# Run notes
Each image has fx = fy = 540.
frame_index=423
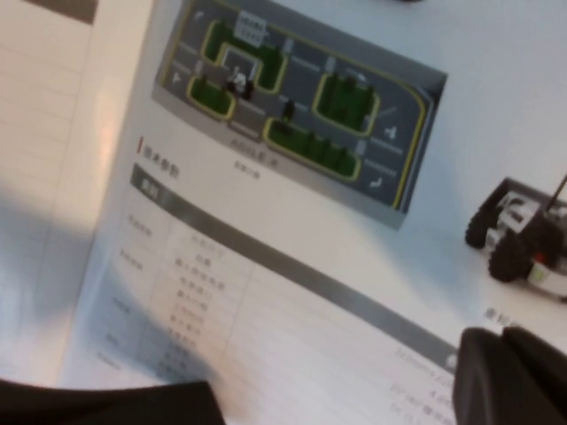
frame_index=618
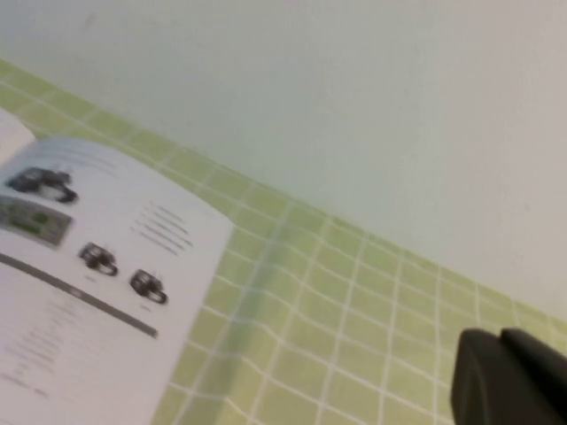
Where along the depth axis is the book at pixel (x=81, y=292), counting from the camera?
387 mm

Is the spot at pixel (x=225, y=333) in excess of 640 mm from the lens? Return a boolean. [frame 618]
False

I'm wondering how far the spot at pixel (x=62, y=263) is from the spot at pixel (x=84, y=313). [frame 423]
20 mm

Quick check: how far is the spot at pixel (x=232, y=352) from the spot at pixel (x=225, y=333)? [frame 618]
21 mm

